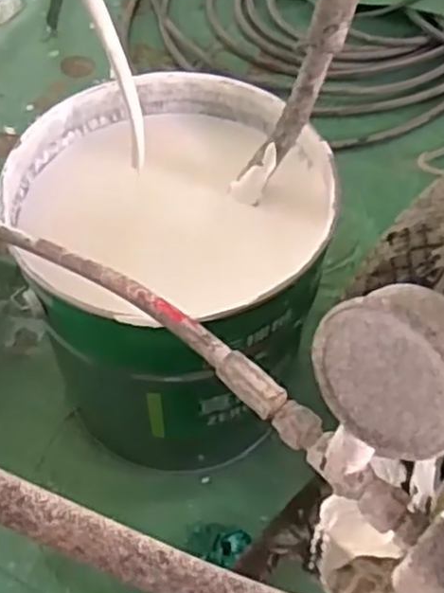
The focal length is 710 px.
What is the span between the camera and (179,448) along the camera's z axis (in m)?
0.790

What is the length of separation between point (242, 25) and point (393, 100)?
30.6cm

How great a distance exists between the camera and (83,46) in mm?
1224

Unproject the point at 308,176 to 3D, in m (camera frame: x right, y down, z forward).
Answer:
(0.081, -0.113, 0.674)

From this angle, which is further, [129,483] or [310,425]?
[129,483]

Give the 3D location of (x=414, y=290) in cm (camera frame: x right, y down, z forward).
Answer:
(7.4, -0.3, 28.3)

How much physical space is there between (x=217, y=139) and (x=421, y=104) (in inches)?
21.25

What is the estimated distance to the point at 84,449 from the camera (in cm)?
80.2

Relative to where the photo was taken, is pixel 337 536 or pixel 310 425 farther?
pixel 337 536

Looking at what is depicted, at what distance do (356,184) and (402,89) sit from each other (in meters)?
0.221

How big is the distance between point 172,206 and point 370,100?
1.973 feet

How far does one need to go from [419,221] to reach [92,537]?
0.588m

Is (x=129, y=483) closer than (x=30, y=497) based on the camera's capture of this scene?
No

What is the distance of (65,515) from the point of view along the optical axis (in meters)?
0.159

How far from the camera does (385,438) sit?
0.294 meters

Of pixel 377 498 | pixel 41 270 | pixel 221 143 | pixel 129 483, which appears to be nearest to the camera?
pixel 377 498

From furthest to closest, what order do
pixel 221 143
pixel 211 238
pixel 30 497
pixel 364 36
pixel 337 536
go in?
pixel 364 36, pixel 221 143, pixel 211 238, pixel 337 536, pixel 30 497

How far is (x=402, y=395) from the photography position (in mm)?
281

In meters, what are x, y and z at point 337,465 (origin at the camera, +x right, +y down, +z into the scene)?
(0.052, 0.077, 0.337)

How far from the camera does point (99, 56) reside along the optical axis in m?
1.222

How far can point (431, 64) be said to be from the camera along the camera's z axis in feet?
3.875

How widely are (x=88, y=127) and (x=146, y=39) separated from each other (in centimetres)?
60.3

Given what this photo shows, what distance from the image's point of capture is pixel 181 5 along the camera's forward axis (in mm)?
1286
